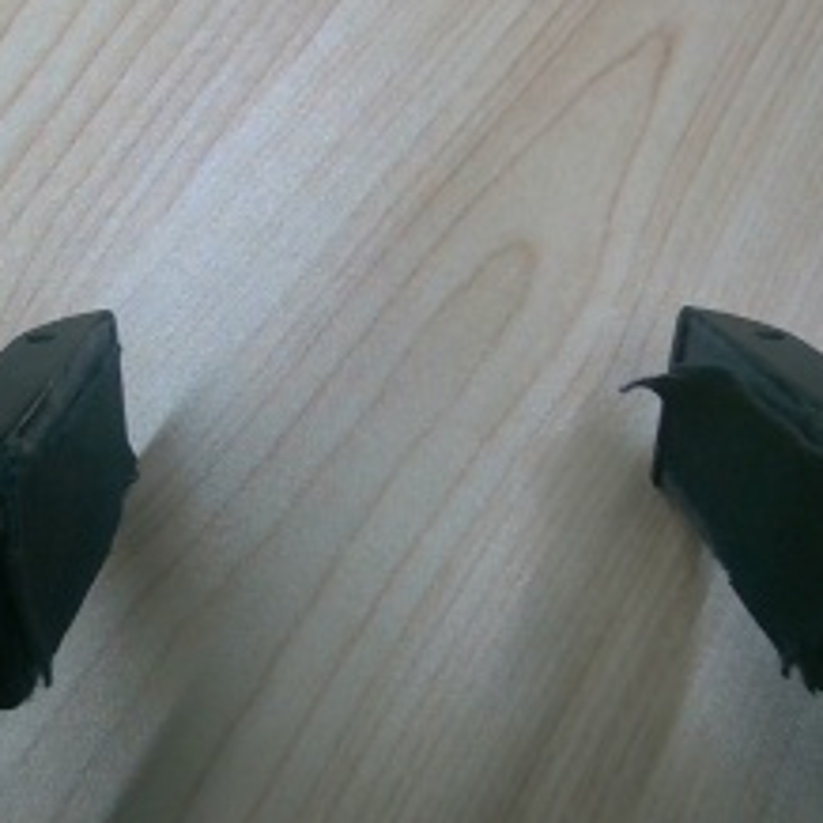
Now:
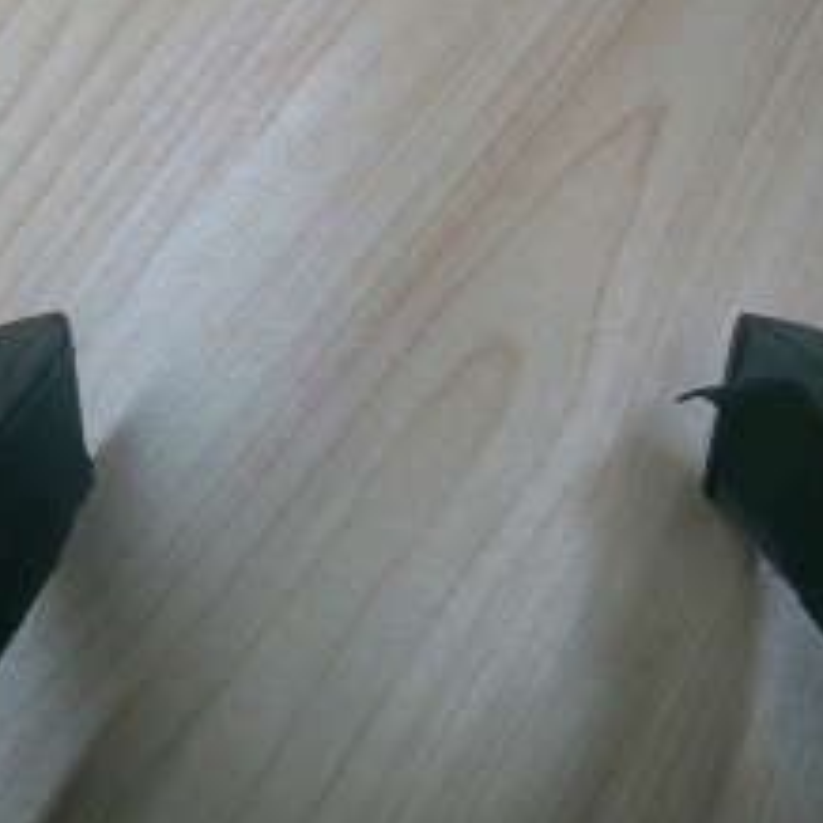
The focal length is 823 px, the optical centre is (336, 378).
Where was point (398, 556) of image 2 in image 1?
[426, 428]
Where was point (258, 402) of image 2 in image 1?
[298, 293]
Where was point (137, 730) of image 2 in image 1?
[193, 574]
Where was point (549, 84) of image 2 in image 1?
[569, 8]
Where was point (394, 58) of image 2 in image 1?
out of view
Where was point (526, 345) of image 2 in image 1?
[545, 243]
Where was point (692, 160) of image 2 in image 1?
[704, 77]
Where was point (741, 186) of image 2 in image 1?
[750, 101]
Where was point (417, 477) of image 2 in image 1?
[444, 359]
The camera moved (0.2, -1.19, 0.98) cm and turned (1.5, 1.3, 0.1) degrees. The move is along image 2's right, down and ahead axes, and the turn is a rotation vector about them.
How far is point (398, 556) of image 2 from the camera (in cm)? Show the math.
In image 1: (426, 428)
Lens distortion: small
Corrected for the turn = (426, 428) rotated by (-1.5, -1.3, -0.1) degrees = (407, 449)
Parallax in y = 449 - 556 = -107 px
Pixels from centre = 449 - 378 = 71 px
Depth = (focal length * move down - pixels from centre * move ahead) / parallax = (823 * (-1.19) - 71 * 0.98) / (-107) = (-979.37 - 69.58) / (-107) = -1048.95 / (-107) = 9.8 cm
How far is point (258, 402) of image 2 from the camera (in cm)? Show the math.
In image 1: (298, 293)
Lens distortion: small
Corrected for the turn = (298, 293) rotated by (-1.5, -1.3, -0.1) degrees = (279, 315)
Parallax in y = 315 - 402 = -87 px
Pixels from centre = 315 - 378 = -63 px
Depth = (focal length * move down - pixels from centre * move ahead) / parallax = (823 * (-1.19) - (-63) * 0.98) / (-87) = (-979.37 - (-61.74)) / (-87) = -917.63 / (-87) = 10.5 cm
